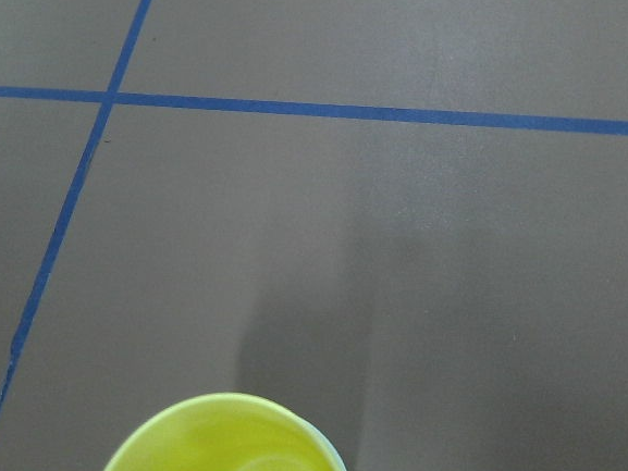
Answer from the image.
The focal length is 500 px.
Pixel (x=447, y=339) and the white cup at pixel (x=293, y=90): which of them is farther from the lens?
Not visible
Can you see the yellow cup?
Yes
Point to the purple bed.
Can't see any purple bed
